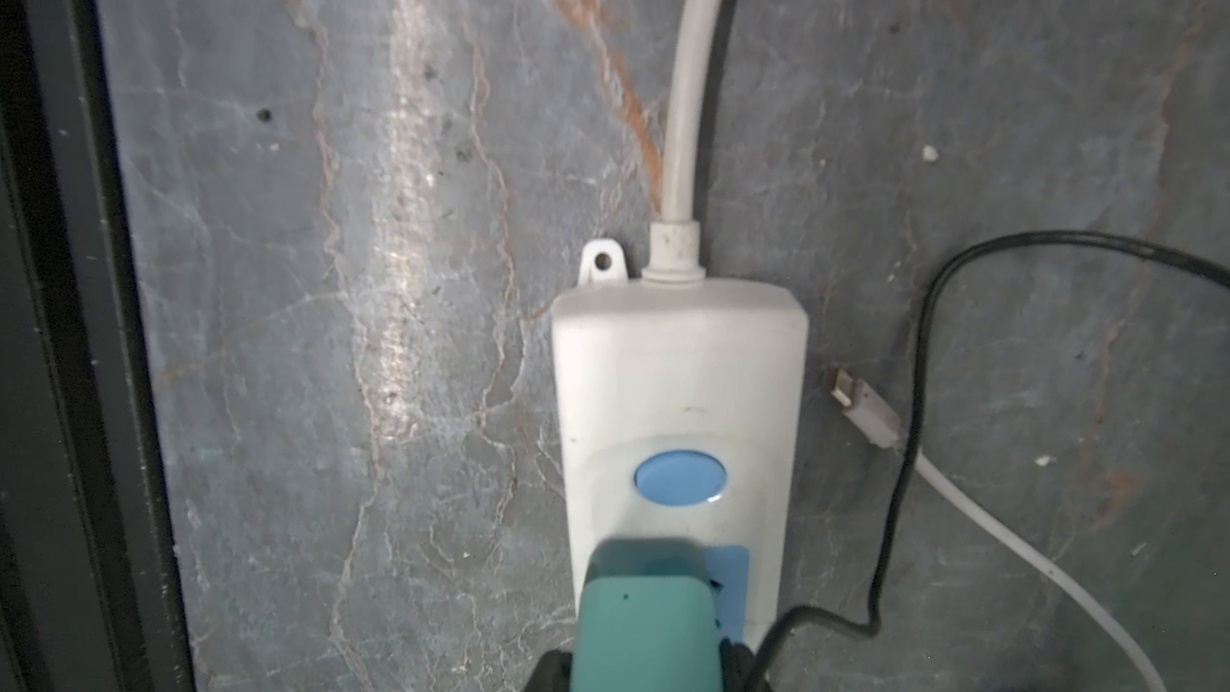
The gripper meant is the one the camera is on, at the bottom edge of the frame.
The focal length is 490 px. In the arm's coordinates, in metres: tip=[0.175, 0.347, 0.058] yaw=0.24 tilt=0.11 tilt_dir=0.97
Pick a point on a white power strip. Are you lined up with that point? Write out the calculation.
White power strip: at (676, 382)
Going straight down, the gripper lands at: (621, 505)
Gap right in the image ≈ 0.009 m
Gap up in the image ≈ 0.047 m
Image right, in the arm's axes = (cos(yaw), sin(yaw)) = (cos(0.24), sin(0.24)) = (0.971, 0.238)
Image up, in the arm's axes = (-sin(yaw), cos(yaw)) = (-0.238, 0.971)
Move = gap right × image right + gap up × image up = 0.009 × (0.971, 0.238) + 0.047 × (-0.238, 0.971) = (-0.002, 0.048) m
Goal = tip + move = (0.175, 0.347) + (-0.002, 0.048) = (0.173, 0.395) m
Distance to move = √((-0.002)² + 0.048²) = 0.048 m
Lined up (within 0.02 m)? 0.048 ≥ 0.02, so no
